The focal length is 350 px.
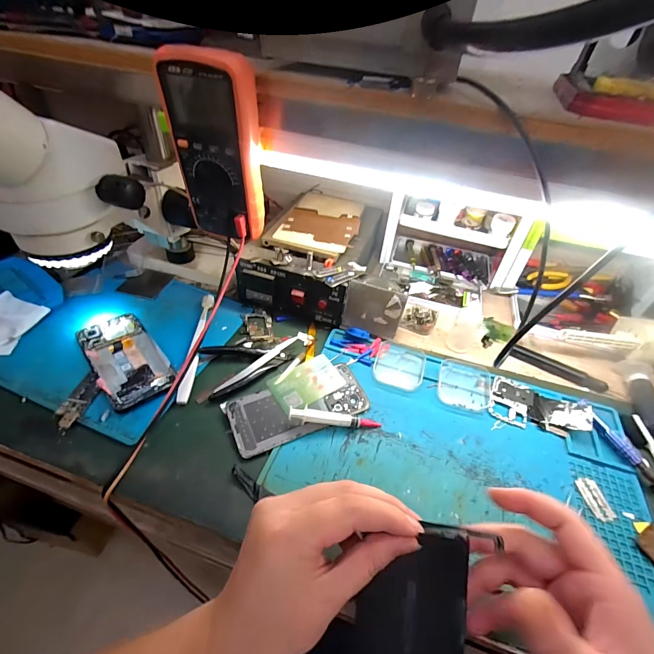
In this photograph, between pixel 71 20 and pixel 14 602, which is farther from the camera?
pixel 14 602

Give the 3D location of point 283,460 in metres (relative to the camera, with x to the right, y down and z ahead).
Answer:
(-0.046, 0.138, 0.358)

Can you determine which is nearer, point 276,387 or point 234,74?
point 234,74

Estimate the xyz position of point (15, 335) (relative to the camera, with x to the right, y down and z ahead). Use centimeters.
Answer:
(-39.6, 1.1, 44.0)

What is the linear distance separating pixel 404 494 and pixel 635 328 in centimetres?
41.2

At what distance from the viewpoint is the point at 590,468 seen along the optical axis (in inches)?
14.85

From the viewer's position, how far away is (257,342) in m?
0.478

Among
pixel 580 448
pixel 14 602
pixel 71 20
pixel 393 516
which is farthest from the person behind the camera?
pixel 14 602

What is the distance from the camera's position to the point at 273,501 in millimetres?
203

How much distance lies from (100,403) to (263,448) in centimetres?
19.3

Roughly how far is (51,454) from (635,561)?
0.554 meters

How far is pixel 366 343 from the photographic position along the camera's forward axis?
0.479 metres

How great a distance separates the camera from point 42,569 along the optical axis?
0.878m

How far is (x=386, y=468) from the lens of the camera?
360mm

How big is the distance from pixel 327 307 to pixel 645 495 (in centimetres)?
40.6

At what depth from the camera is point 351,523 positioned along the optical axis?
0.190 meters

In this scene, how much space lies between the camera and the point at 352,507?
192mm

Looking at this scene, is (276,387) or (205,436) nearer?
(205,436)

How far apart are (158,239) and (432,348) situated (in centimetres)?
43.9

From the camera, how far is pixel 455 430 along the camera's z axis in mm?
399

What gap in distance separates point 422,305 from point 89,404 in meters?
0.467

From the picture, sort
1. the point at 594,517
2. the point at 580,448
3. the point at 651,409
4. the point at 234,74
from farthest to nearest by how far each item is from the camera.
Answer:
the point at 651,409 → the point at 580,448 → the point at 594,517 → the point at 234,74

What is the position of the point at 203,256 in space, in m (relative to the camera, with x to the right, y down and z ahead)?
(-0.208, -0.118, 0.581)
